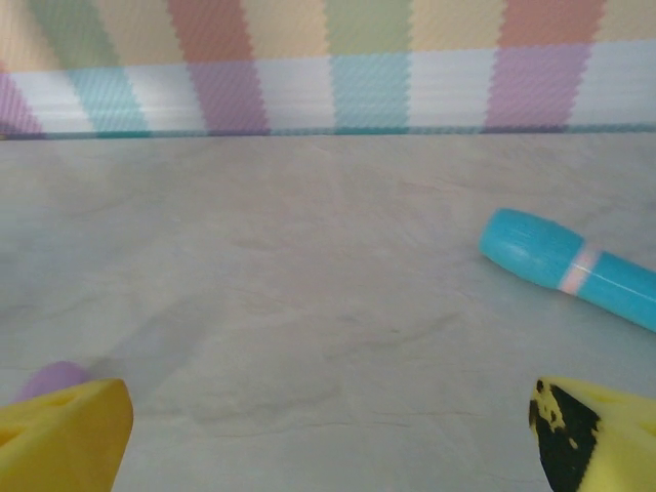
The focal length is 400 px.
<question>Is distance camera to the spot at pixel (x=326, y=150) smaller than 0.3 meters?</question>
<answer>Nope.</answer>
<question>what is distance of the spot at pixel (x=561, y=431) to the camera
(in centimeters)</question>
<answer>It's 8.2 centimeters away.</answer>
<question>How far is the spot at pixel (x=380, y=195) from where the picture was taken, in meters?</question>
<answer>Close to 0.386 meters.</answer>
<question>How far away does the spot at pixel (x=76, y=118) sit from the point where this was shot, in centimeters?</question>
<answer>It's about 56.4 centimeters away.</answer>
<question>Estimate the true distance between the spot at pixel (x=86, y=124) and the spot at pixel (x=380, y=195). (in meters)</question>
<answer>Around 0.450 meters, point to point.</answer>
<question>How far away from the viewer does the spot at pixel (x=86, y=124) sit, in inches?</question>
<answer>The spot at pixel (x=86, y=124) sits about 22.4 inches away.</answer>
